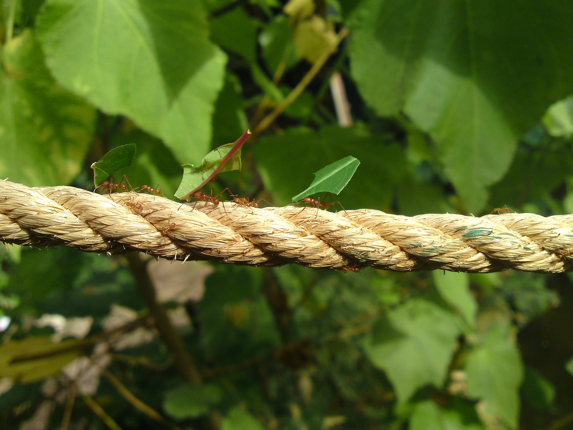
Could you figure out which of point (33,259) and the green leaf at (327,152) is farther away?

Point (33,259)

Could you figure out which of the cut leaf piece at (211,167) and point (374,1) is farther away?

Point (374,1)

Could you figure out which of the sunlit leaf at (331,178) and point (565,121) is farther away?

Point (565,121)

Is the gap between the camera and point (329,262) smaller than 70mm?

No

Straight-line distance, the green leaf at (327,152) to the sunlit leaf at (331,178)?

11.6cm

